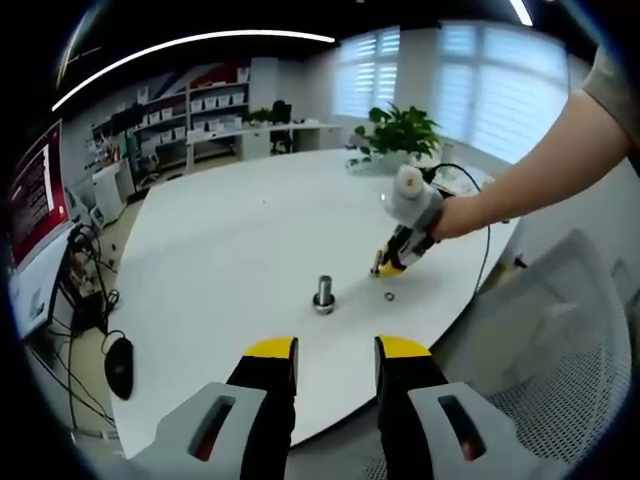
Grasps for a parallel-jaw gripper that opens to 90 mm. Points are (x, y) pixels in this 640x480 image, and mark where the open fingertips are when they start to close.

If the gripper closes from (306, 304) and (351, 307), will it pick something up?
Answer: No

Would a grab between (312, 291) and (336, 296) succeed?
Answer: Yes

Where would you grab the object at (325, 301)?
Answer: [[305, 299], [343, 287]]

